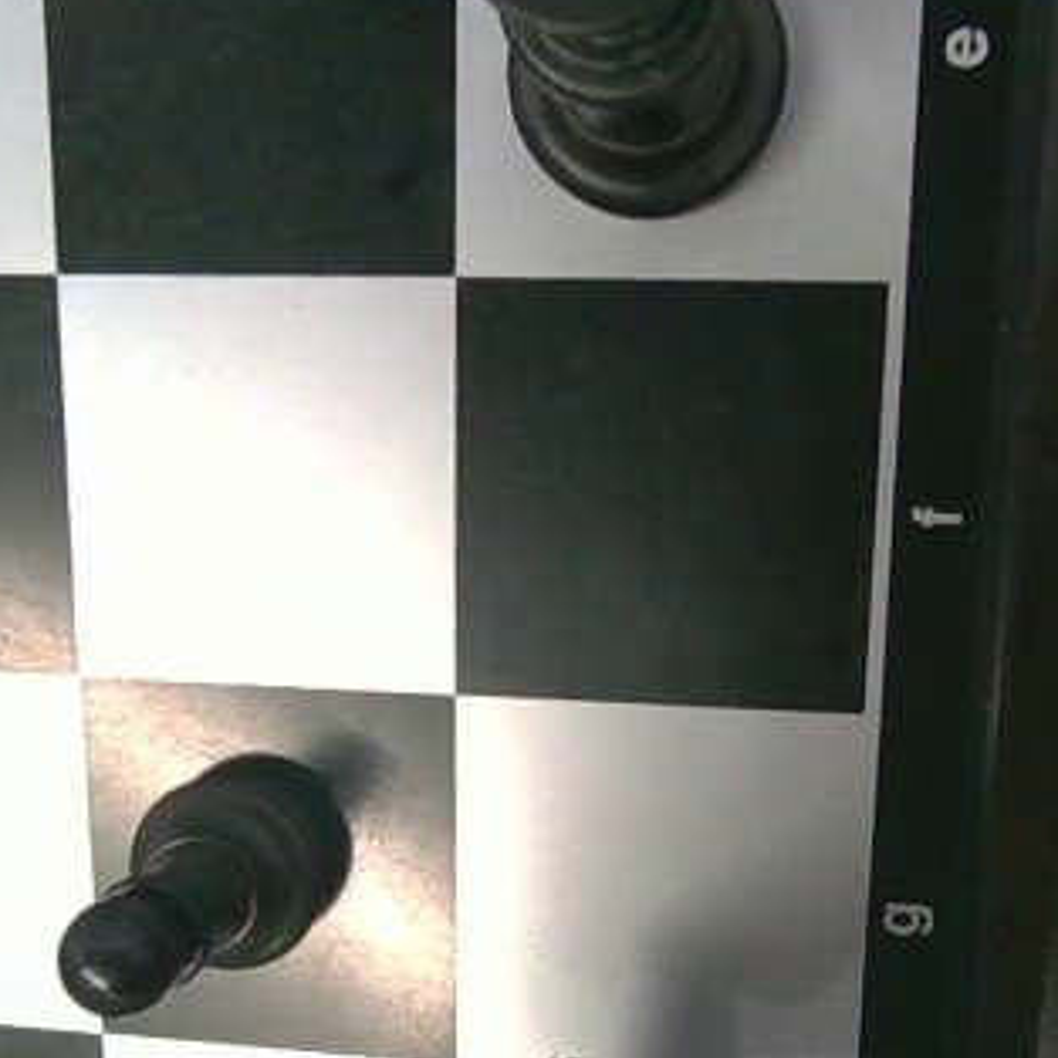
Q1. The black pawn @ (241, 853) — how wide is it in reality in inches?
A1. 0.6

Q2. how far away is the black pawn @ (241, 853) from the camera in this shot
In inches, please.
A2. 4.0

